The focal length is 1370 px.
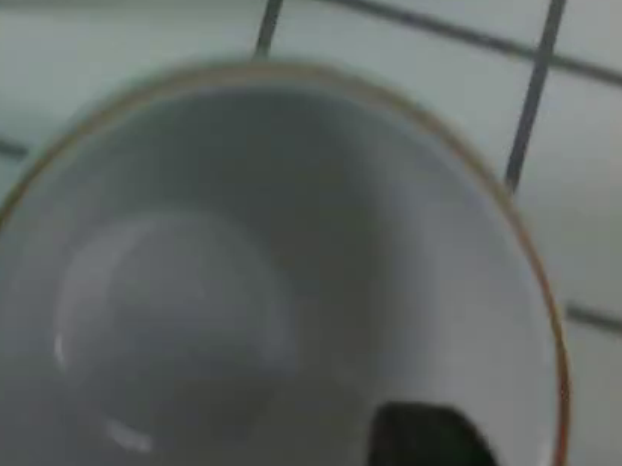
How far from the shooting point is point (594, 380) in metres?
0.239

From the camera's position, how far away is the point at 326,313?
0.220 metres

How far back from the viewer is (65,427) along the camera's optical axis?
0.215 metres

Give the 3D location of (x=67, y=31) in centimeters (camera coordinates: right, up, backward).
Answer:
(-3.9, 3.3, -22.0)

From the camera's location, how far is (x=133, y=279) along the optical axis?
0.222 meters

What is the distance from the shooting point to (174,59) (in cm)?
22.4

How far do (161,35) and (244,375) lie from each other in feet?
0.188

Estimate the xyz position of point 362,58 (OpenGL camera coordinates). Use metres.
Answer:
(0.009, 0.029, -0.231)

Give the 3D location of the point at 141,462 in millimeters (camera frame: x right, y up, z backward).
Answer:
(-27, -37, -220)

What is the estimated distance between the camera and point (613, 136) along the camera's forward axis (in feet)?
0.785

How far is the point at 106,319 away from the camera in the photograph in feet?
0.726

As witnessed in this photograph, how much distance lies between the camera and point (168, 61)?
22.4 centimetres

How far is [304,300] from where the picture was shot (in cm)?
22.2

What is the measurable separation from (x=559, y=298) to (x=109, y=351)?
7.5 cm
